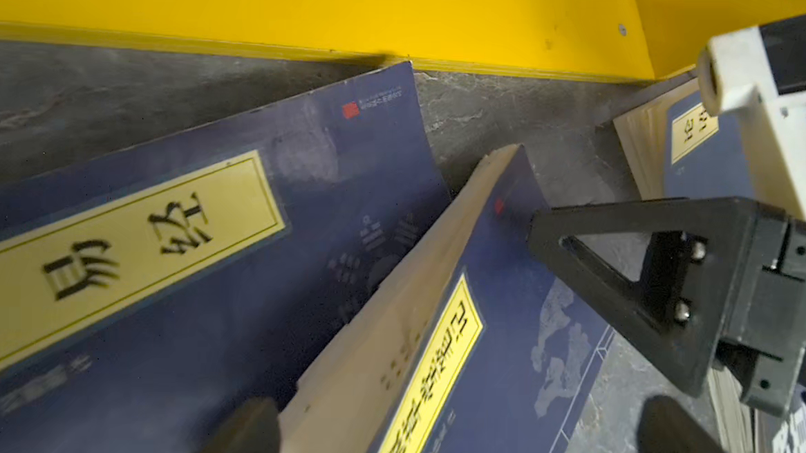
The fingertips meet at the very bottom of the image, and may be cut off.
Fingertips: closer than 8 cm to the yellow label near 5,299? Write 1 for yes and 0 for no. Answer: 0
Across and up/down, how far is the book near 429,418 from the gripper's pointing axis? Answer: left: 0.6 cm, down: 6.8 cm
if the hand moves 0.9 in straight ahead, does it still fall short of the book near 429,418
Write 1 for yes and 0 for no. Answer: 1
